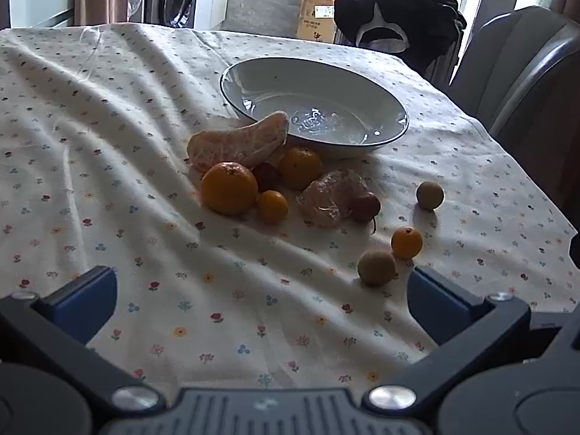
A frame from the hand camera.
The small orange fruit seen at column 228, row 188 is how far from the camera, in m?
0.328m
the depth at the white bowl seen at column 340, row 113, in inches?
19.8in
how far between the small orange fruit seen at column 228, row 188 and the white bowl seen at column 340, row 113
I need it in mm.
224mm
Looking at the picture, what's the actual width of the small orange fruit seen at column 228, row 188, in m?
0.044m
